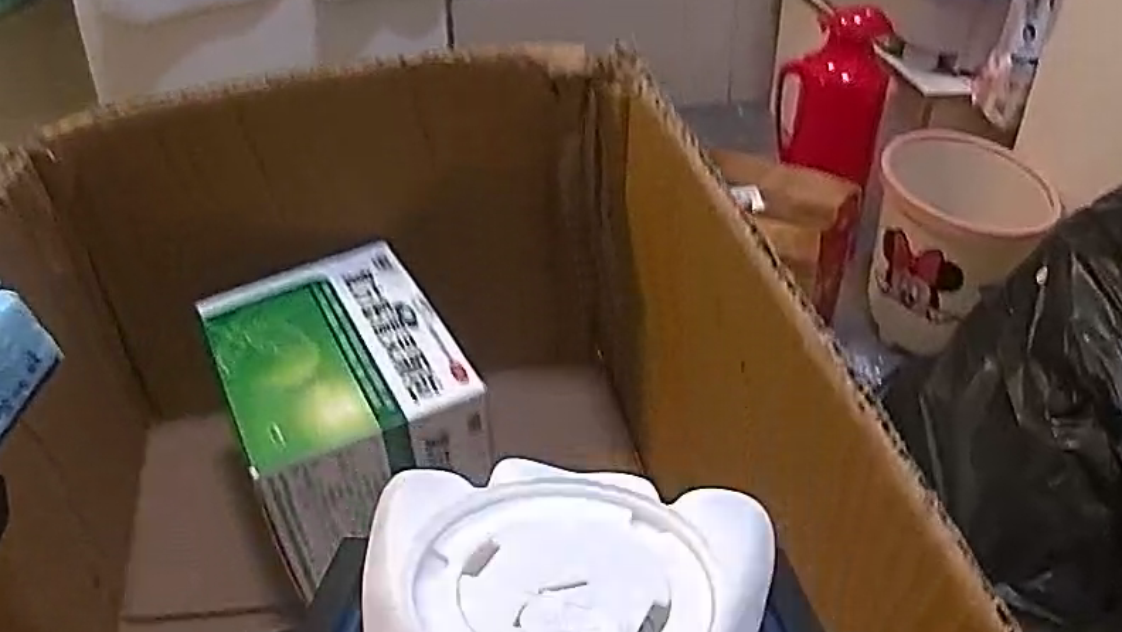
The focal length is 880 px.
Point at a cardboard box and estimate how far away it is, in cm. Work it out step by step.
Pixel: (347, 380)
Endpoints: (242, 454), (467, 364)
Apparent size = √((467 − 242)² + (454 − 364)²) = 242 px
Physical size ≈ 7.5 cm
Distance = focal length × physical size ÷ apparent size = 880 × 7.5 ÷ 242 = 27.3 cm
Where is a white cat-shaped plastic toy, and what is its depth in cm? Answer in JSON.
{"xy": [560, 629], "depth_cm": 8.7}
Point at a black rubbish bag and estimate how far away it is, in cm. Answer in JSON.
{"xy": [1118, 413], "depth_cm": 66.5}
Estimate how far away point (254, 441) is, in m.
0.25
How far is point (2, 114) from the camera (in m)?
1.70
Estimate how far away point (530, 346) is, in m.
0.37
